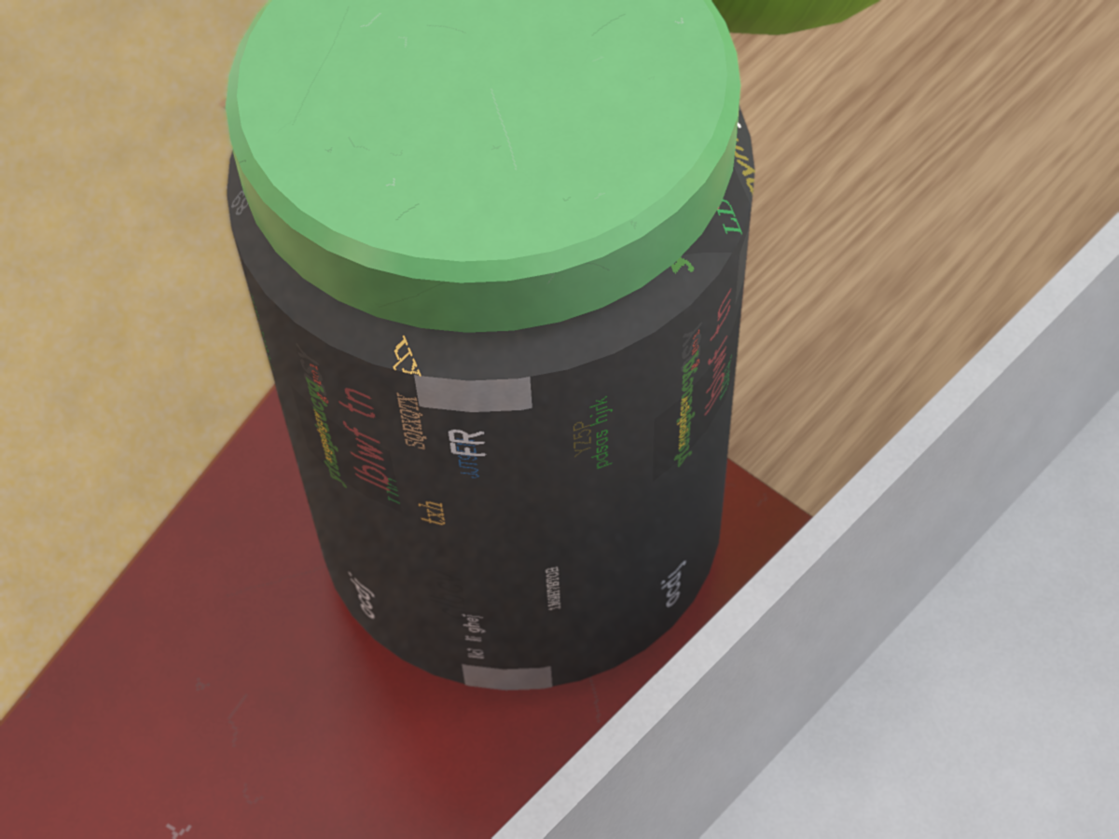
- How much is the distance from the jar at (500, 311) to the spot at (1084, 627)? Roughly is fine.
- about 156mm
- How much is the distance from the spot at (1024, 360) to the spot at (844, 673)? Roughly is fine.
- about 72mm
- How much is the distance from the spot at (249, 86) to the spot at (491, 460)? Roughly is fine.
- about 65mm
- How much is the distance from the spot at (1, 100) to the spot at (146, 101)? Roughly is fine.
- about 112mm
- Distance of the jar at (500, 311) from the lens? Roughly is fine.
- about 239mm
